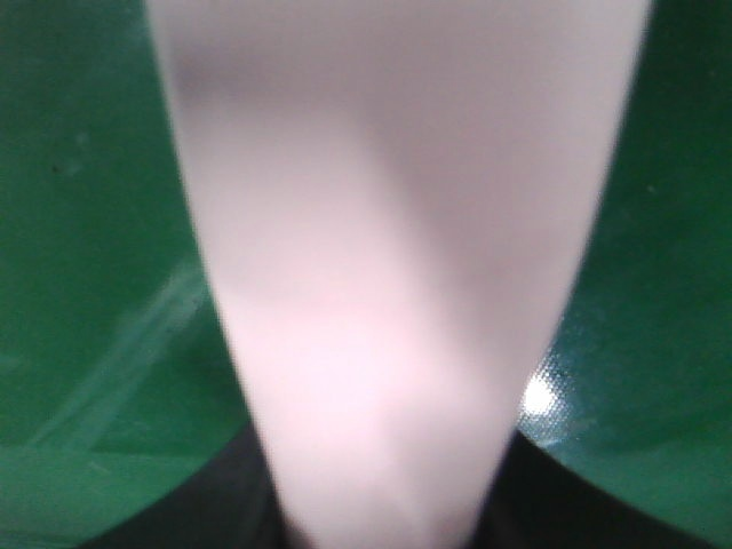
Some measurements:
> At what distance from the camera does pixel (567, 73) appear?
Options: 0.088 meters | 0.373 meters | 0.767 meters | 0.182 meters
0.088 meters
> Tell me which of pixel (230, 491) and pixel (119, 48) is more distant from the lens.
Options: pixel (230, 491) | pixel (119, 48)
pixel (119, 48)
> How far back from the lens is pixel (331, 87)?
Options: 0.075 meters | 0.049 meters
0.075 meters
> depth from camera for pixel (566, 136)
Options: 0.106 meters | 0.189 meters | 0.060 meters | 0.335 meters
0.106 meters
> What's the camera's distance to pixel (490, 284)?
Options: 0.020 meters | 0.041 meters | 0.009 meters | 0.084 meters
0.084 meters
> Estimate depth: pixel (390, 486).
Options: 0.047 meters | 0.105 meters | 0.070 meters
0.070 meters
